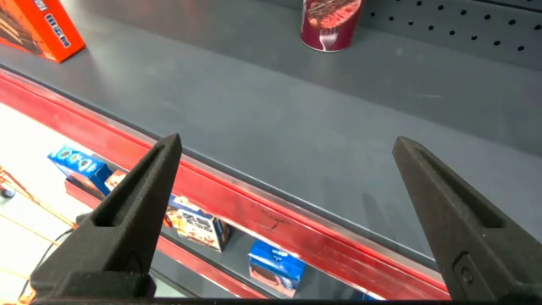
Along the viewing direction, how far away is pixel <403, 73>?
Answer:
34.6 cm
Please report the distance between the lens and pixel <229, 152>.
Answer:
25.8 cm
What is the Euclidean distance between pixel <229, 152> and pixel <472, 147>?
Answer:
24.4 cm
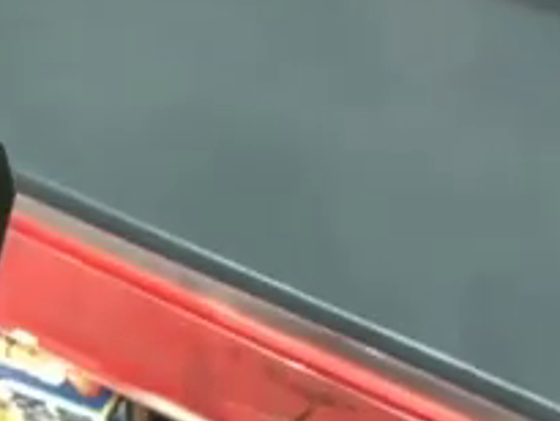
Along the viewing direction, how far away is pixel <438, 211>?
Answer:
26.9 cm
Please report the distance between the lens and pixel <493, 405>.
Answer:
23.3 cm
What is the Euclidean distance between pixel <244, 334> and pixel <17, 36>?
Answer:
13.1 cm
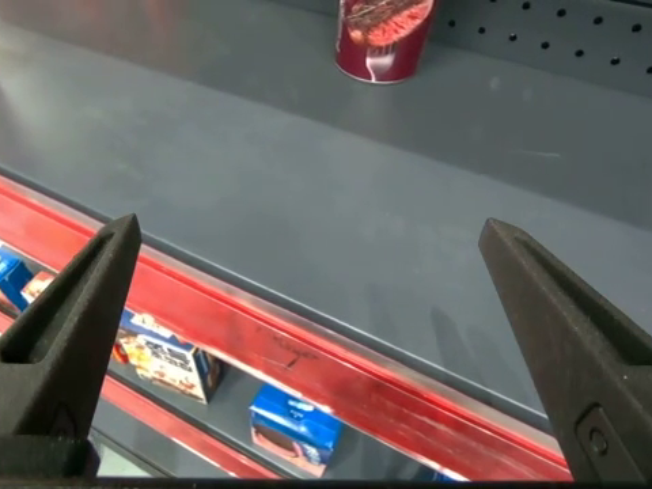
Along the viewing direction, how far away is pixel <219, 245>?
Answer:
25.3 cm
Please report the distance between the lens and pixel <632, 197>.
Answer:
32.3 cm
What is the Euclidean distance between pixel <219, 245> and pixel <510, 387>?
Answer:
16.9 cm
